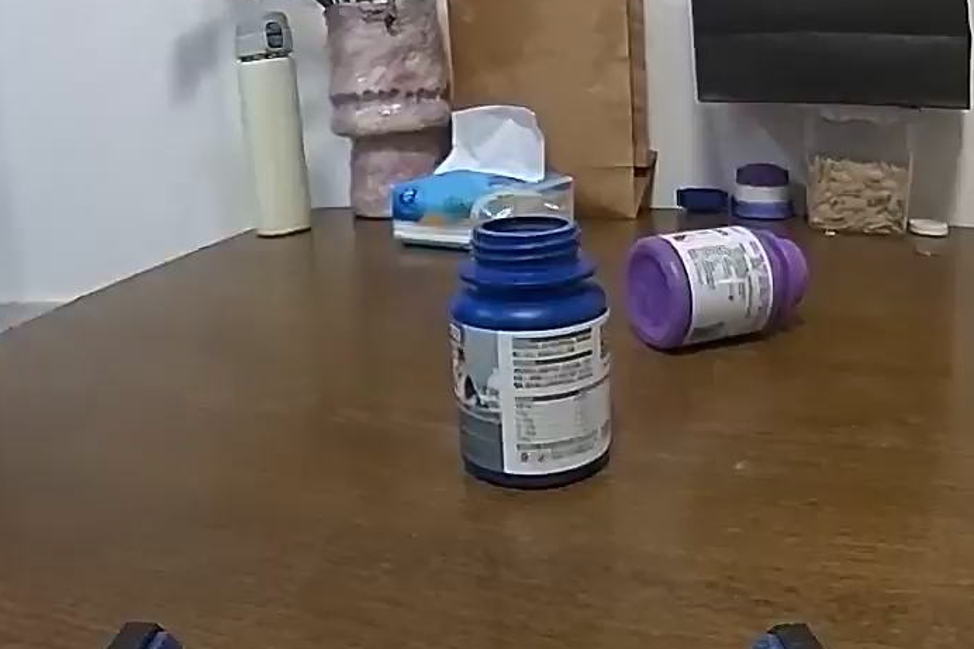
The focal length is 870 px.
From the camera's viewpoint, should the flower vase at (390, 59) be moved right or left to close the sideways gap to the purple bottle at (703, 282)? Format: JSON
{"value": "right"}
Which horizontal direction in the camera image points from the blue-lidded bottle at (531, 351) toward the purple bottle at (703, 282): right or left? Format: JSON
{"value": "right"}
If the picture loses rows of pixels from its top, does the purple bottle at (703, 282) outlast the flower vase? Format: JSON
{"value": "yes"}
Starting a slow downward pan at the top of the picture, which would a viewer see before the other: the flower vase or the blue-lidded bottle at (531, 351)? Format: JSON
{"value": "the flower vase"}
